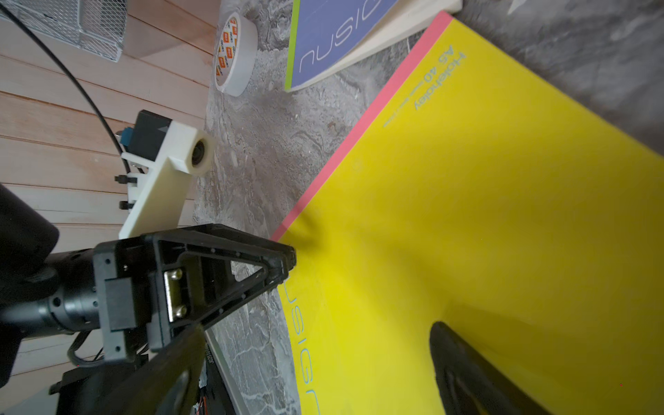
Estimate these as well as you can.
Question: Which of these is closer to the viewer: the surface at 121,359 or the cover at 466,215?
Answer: the cover at 466,215

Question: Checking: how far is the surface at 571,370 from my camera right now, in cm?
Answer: 8.0 cm

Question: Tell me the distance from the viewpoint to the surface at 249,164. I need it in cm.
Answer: 28.8 cm

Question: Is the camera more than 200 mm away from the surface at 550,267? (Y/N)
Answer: N

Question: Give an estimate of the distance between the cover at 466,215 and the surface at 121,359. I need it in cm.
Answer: 19.2 cm

